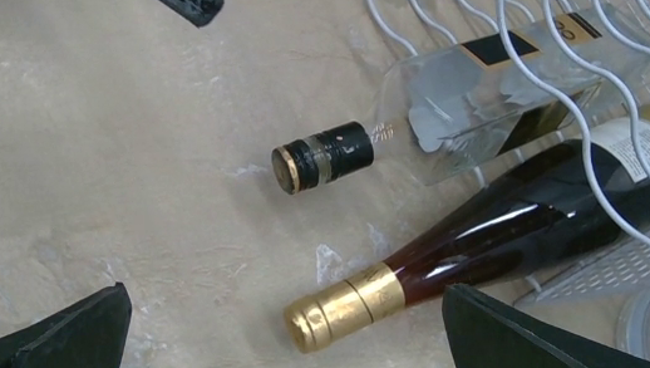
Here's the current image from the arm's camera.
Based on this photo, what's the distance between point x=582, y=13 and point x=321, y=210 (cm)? 23.2 centimetres
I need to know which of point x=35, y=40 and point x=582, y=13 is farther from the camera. point x=582, y=13
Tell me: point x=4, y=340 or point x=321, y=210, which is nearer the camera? point x=4, y=340
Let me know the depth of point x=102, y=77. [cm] 33.8 centimetres
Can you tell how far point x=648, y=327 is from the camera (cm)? 37.6 centimetres
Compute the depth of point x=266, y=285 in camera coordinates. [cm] 33.3 centimetres
